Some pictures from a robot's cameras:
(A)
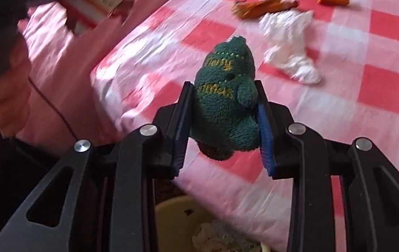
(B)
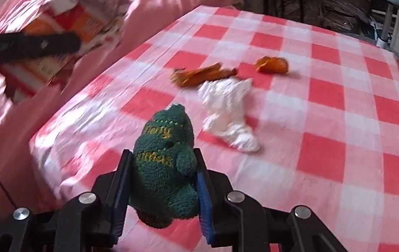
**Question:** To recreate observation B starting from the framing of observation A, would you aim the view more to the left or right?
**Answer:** Right

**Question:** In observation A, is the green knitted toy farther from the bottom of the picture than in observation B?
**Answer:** Yes

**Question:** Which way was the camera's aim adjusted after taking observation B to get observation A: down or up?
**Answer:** Down

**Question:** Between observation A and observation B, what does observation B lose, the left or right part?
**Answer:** Left

